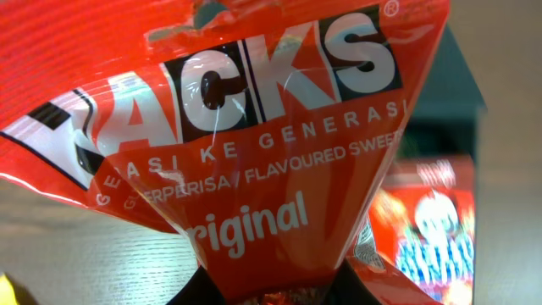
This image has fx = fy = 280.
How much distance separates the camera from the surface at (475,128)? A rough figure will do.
28cm or so.
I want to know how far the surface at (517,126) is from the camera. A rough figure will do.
That's 29cm.
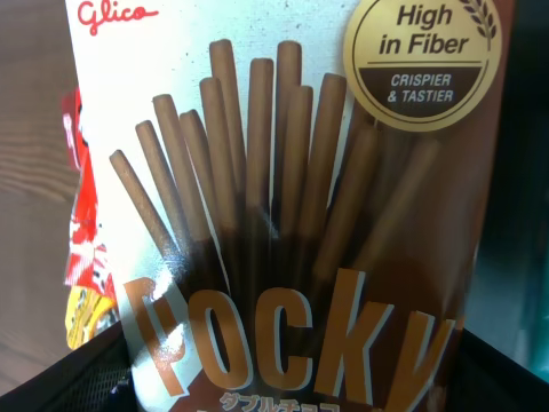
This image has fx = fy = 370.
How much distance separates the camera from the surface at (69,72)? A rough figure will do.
35cm or so.
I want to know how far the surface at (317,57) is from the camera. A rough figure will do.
That's 6cm.
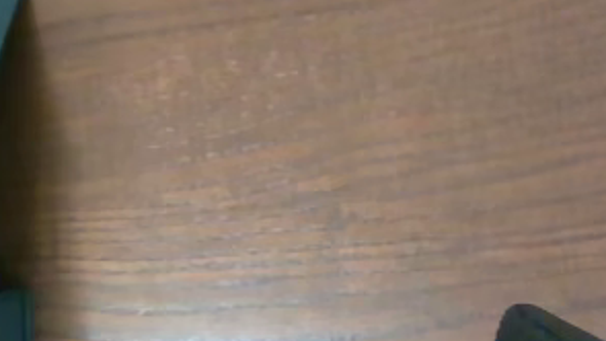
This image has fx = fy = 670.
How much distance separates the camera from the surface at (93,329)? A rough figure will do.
32cm or so.
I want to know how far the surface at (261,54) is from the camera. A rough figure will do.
That's 30cm.
